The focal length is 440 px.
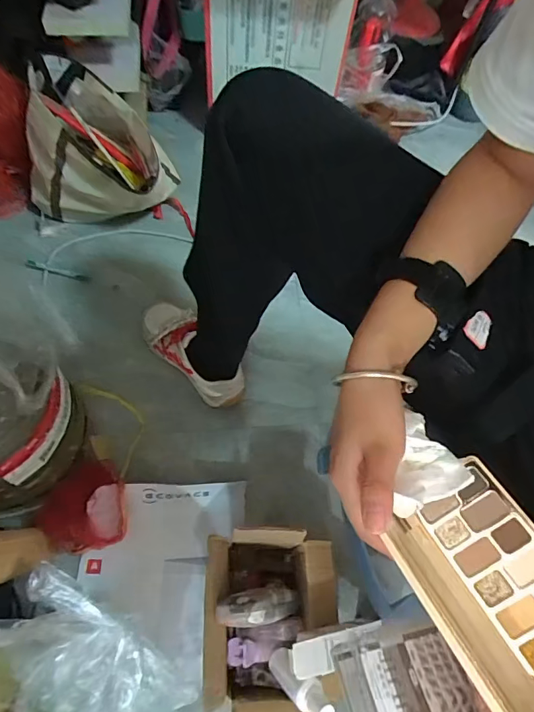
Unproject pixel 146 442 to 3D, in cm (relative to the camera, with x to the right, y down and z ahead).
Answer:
(-20.5, 14.6, 74.0)

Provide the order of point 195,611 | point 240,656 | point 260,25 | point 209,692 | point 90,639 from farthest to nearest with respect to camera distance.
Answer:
point 260,25
point 195,611
point 240,656
point 209,692
point 90,639

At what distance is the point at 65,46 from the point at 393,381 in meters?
0.903

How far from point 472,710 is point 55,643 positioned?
39.2cm

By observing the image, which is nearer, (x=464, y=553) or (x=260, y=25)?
(x=464, y=553)

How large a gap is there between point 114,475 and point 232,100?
1.840 ft

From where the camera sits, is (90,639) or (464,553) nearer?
(464,553)

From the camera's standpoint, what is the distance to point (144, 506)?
67.3 centimetres

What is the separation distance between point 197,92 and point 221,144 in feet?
2.652

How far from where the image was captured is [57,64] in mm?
809

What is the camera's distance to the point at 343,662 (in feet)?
0.860

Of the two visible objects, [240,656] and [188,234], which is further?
[188,234]

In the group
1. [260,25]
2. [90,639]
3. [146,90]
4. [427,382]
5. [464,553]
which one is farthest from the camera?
[146,90]

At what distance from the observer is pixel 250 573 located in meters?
0.659

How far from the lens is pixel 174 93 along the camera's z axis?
1.081 meters

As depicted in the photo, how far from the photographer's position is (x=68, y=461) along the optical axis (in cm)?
67.4

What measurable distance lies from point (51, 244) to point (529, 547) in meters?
0.964

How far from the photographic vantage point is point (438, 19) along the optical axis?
128.3 centimetres

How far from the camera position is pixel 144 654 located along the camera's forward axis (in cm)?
45.8

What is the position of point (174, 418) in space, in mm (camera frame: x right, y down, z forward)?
(-164, 110, 768)

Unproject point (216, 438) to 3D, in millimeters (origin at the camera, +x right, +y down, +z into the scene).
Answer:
(-89, 145, 769)

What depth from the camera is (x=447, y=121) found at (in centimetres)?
127.9

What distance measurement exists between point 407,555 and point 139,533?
0.487 m
